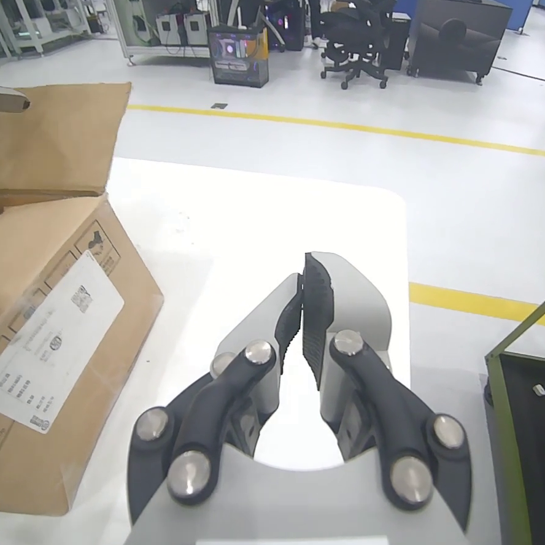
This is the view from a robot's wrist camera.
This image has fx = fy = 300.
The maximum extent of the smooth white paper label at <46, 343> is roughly 5.3 inches.
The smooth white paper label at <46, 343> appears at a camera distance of 8.9 inches.
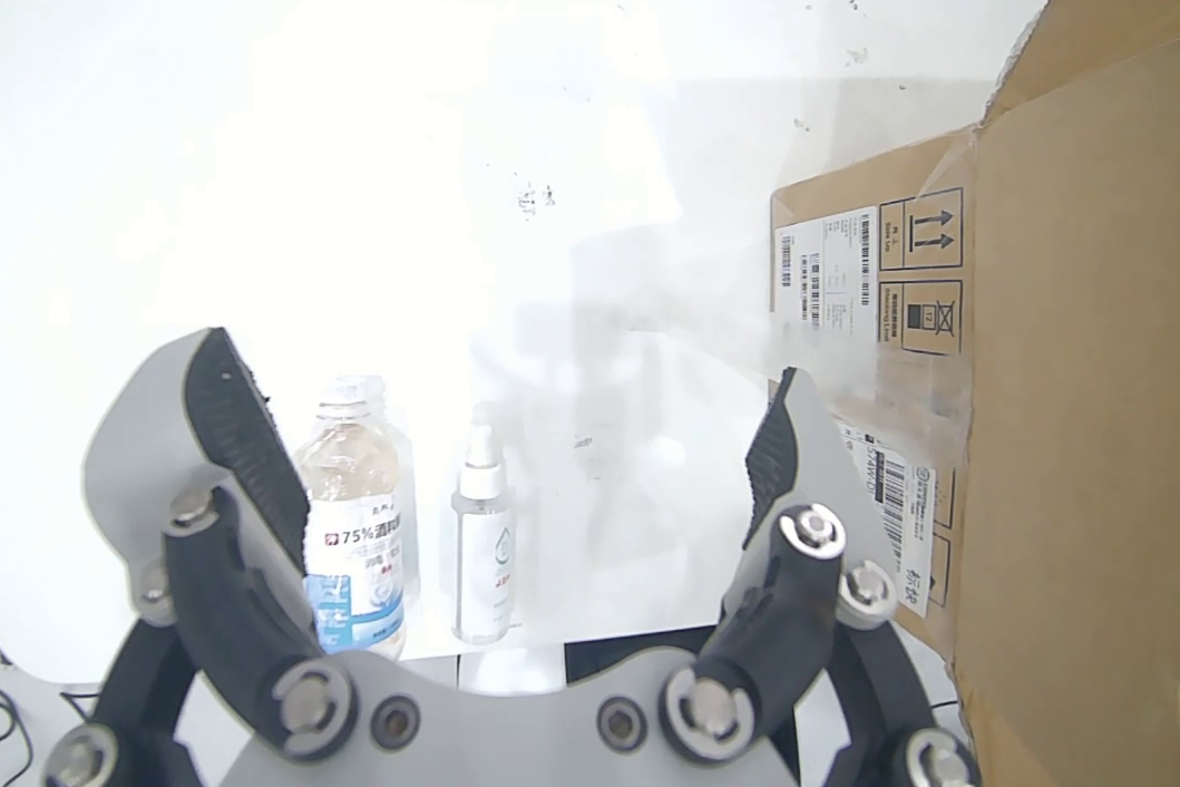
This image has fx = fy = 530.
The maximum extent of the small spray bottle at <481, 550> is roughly 6.1 inches.
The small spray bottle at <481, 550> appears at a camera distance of 13.1 inches.
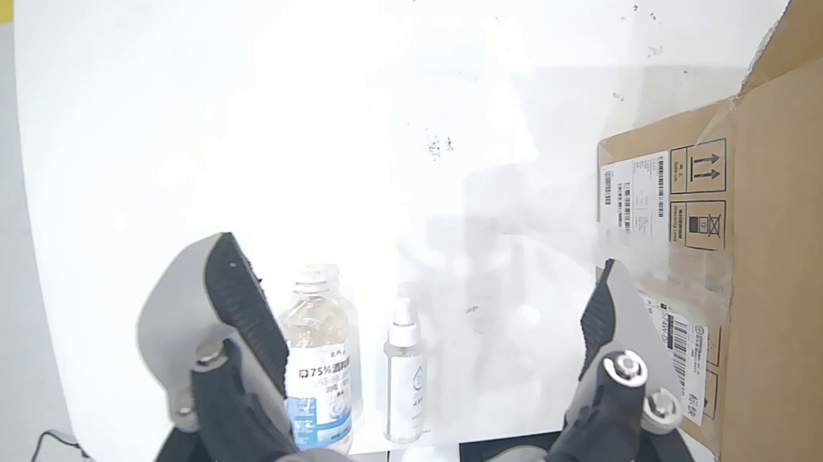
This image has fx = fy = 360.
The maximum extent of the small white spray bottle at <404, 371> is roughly 6.0 inches.
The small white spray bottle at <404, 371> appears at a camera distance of 13.1 inches.
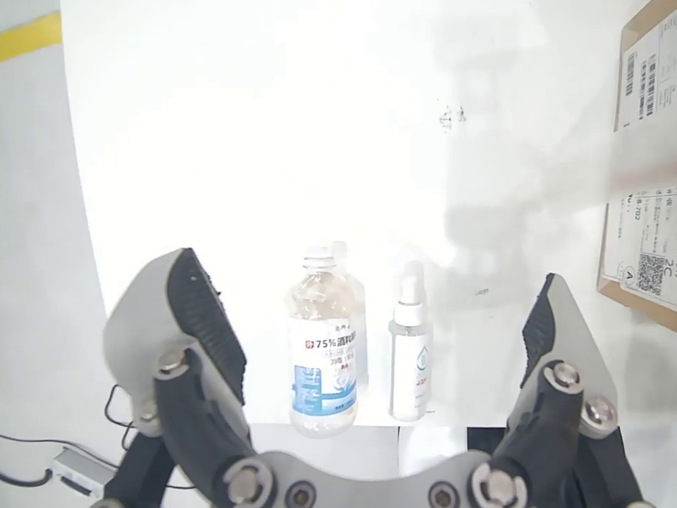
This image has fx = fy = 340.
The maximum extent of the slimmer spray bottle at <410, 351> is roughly 6.1 inches.
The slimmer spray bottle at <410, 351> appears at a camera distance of 12.3 inches.
